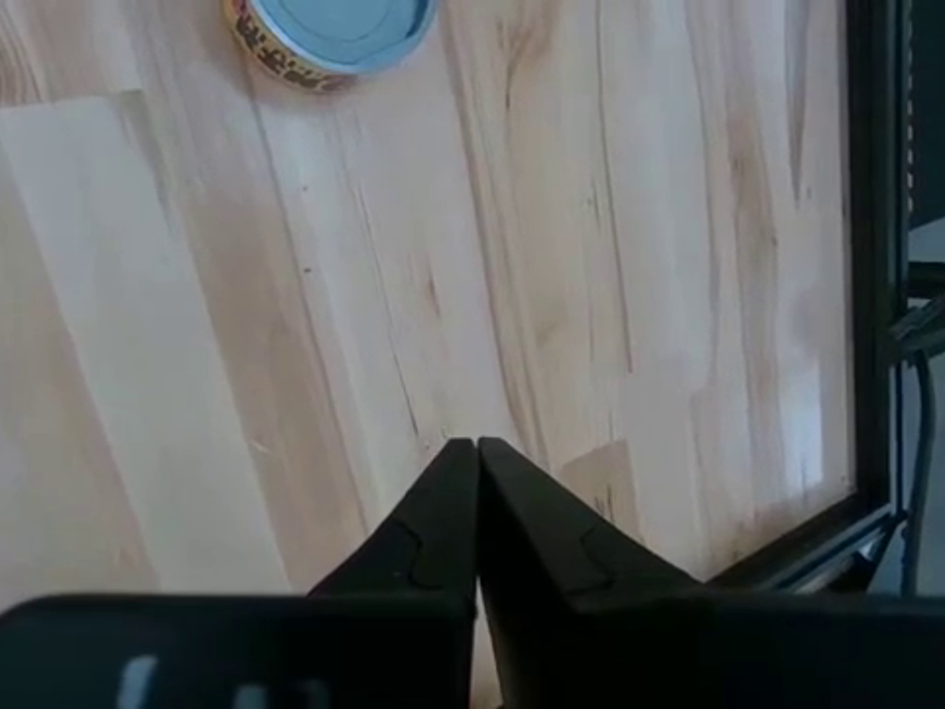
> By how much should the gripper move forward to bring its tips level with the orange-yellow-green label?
0.133 meters.
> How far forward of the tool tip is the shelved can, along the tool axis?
0.130 meters.
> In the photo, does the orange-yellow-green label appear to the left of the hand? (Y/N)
Y.
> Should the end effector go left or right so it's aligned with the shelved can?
Left.
